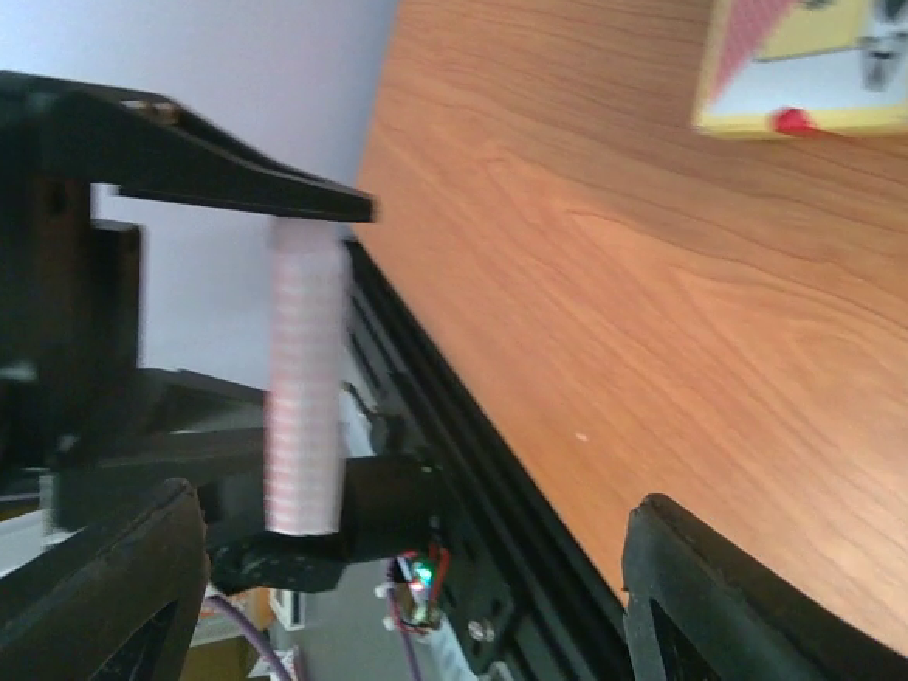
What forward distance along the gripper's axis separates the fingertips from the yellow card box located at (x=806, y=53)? 0.109 metres
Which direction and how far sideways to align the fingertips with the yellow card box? Right by 0.105 metres
